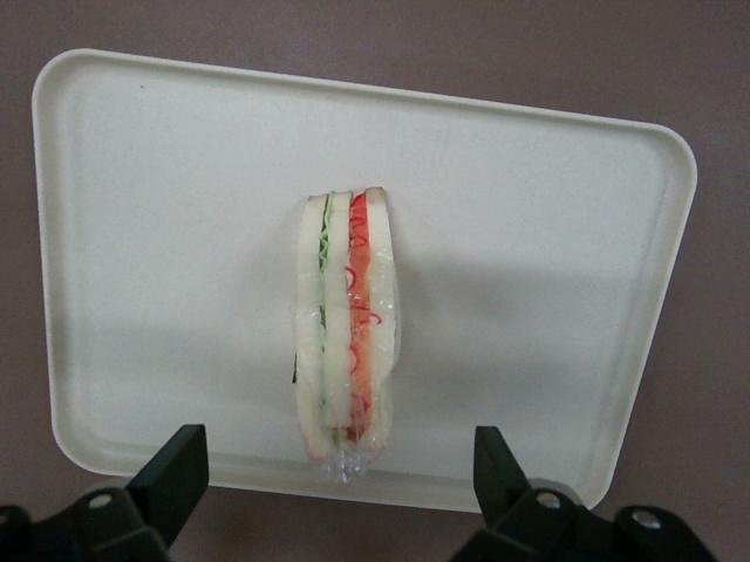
**Along the approach direction, how far is the tray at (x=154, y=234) past the fingertips in centimetres?**
about 12.7 centimeters

**Along the approach direction, how far is the sandwich past the fingertips in centimetres?**
about 5.5 centimeters

**Where's the tray relative to the claw, left or right?**
left

**how much to move the arm left or right and up or down so it lines up with the sandwich
Measure in centimetres.**
left by 0.4 centimeters; up by 2.4 centimeters

**Looking through the gripper camera, what's the vertical distance between the gripper's aim line and the tray in centimetres?**
up by 6.5 centimeters

